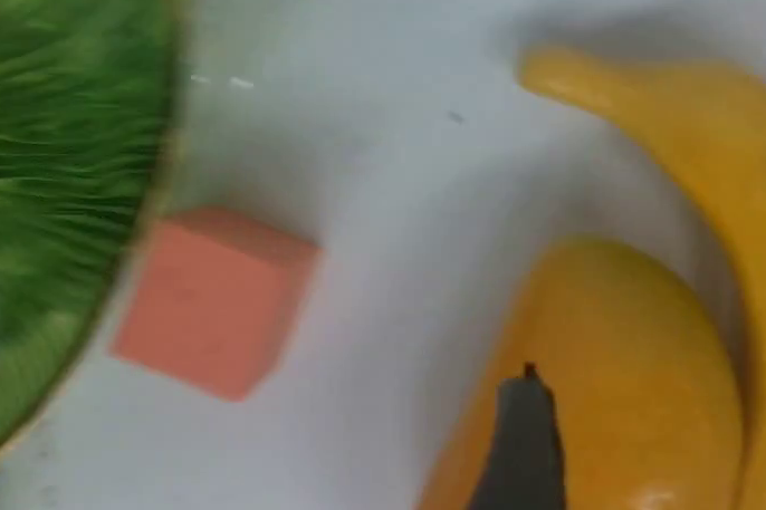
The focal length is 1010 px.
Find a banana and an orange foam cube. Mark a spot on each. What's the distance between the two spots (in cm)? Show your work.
Banana: pixel (752, 161), depth: about 23.2 cm
Orange foam cube: pixel (206, 328), depth: about 24.9 cm
Offset in the image plane: about 13.4 cm
Depth offset = 24.9 - 23.2 = 1.7 cm
Straight-line distance = sqrt(offset in the image plane^2 + depth offset^2) = sqrt(13.4^2 + 1.7^2) = 13.5 cm
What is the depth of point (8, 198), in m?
0.290
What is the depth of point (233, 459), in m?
0.288
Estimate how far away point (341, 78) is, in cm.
27.7
